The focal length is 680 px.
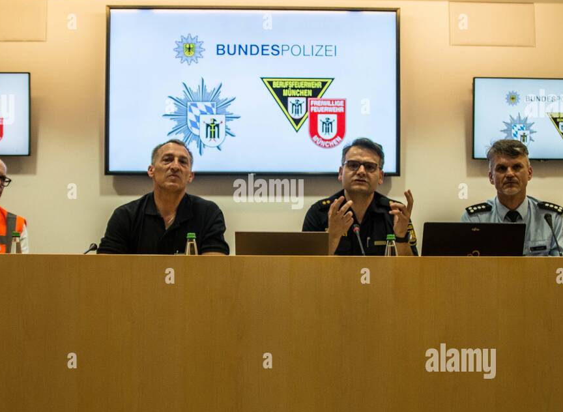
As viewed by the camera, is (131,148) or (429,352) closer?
(429,352)

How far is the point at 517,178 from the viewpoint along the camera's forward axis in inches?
125

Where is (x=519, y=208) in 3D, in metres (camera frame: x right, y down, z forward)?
(1.13, 0.01, 3.26)

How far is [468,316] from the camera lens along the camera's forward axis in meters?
1.88

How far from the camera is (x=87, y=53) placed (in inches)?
167

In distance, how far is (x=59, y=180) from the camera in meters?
4.23

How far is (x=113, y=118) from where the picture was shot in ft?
13.6

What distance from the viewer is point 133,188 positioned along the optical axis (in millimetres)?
4225

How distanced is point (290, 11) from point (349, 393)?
9.56 feet

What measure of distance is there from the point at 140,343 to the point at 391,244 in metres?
0.94

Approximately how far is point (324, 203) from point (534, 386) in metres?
1.64

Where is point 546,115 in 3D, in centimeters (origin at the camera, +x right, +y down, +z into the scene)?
(164, -56, 429)

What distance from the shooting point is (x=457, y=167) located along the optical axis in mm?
4342

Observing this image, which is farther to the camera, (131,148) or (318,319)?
(131,148)

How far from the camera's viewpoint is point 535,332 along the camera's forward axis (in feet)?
6.15

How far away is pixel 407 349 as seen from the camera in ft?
6.09

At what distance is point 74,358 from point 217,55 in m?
2.70

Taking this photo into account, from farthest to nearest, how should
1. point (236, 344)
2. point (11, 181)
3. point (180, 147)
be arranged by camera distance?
1. point (11, 181)
2. point (180, 147)
3. point (236, 344)

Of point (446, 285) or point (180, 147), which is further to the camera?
point (180, 147)

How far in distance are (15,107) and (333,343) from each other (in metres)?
3.04

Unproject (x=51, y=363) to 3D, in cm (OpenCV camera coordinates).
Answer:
(-62, 43, 183)

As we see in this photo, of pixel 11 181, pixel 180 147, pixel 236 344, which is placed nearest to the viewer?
pixel 236 344

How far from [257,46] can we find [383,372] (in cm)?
278
